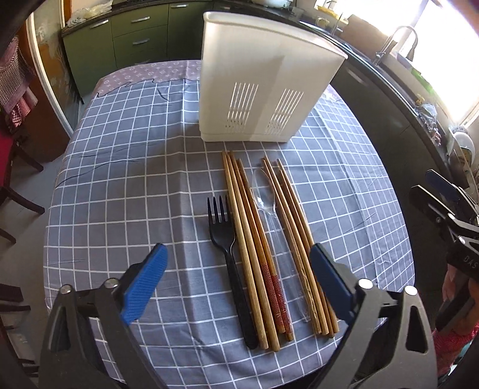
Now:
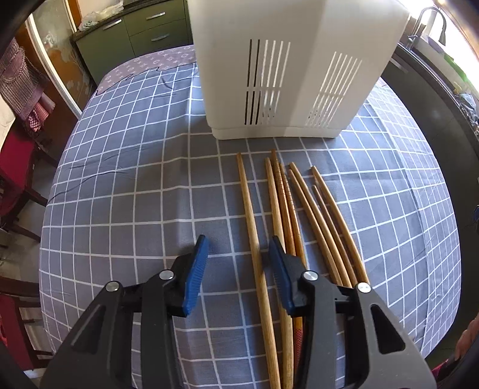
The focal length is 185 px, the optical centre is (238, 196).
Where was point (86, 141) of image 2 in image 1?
[94, 136]
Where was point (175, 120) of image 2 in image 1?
[173, 125]
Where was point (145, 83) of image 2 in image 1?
[144, 92]
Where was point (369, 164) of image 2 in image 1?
[312, 160]
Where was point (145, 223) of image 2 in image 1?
[155, 195]
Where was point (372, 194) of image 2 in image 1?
[313, 180]
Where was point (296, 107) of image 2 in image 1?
[258, 122]
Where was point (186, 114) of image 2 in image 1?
[181, 122]
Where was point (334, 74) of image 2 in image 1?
[284, 101]
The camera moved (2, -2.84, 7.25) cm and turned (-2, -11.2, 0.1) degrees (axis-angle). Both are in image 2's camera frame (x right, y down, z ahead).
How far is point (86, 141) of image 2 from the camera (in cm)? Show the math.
Same point in image 1: (94, 136)
Lens distortion: too large to triangulate
Estimated depth: about 16.7 cm
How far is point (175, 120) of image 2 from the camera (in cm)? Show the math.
Same point in image 1: (173, 125)
Lens distortion: too large to triangulate
Estimated depth: about 17.2 cm
